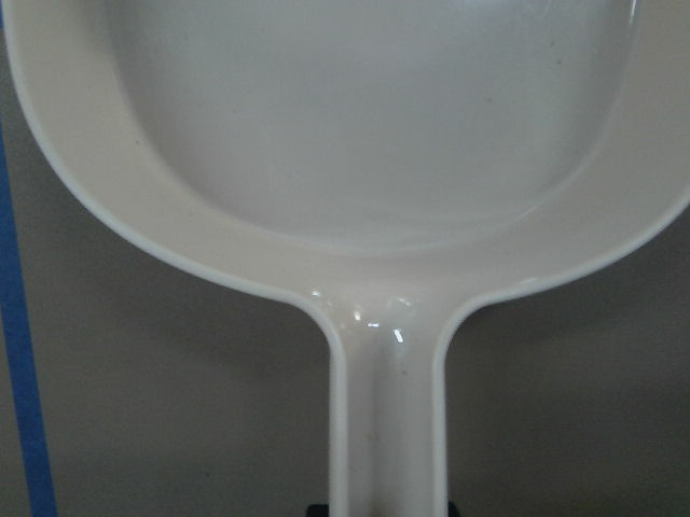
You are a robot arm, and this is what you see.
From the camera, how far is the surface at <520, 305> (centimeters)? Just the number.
20.1

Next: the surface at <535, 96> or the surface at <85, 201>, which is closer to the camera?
surface at <85, 201>

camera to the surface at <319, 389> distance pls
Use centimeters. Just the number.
20.0

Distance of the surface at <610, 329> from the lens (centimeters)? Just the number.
20.3

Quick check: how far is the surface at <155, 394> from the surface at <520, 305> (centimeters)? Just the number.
14.9

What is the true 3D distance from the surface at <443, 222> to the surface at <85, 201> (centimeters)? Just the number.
11.9

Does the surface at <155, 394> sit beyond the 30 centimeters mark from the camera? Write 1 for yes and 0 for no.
0

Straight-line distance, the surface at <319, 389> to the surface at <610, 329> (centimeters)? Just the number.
12.0

